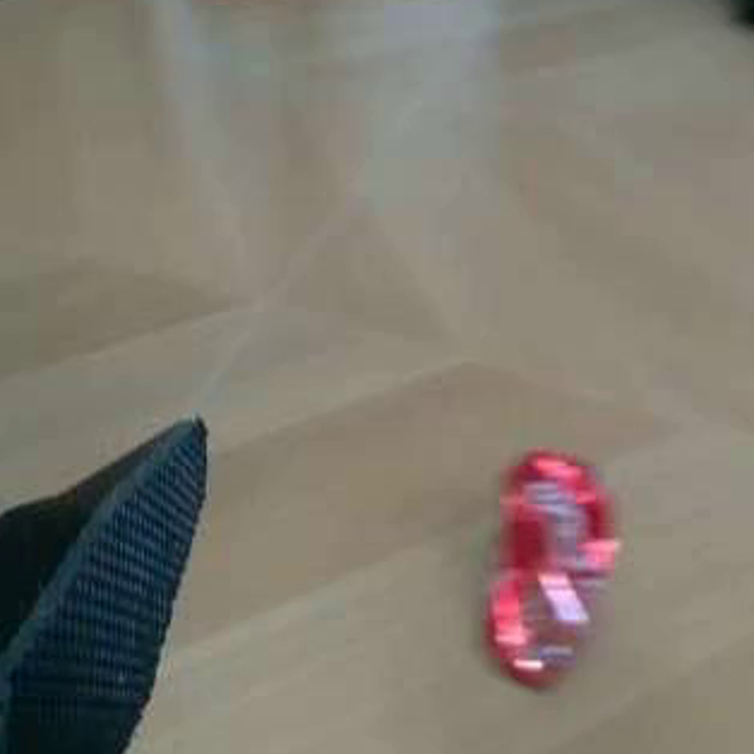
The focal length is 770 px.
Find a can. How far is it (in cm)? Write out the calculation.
Position in the image: (548, 565)
Endpoints: (496, 563), (606, 576)
Span in the image = sqrt((606 - 496)**2 + (576 - 563)**2) = 111 px
Actual span ~ 7.0 cm
Depth = focal length * actual span / span in the image = 770 * 7.0 / 111 = 48.6 cm
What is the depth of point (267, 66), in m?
1.04
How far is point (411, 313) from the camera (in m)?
0.71
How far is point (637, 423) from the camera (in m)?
0.62
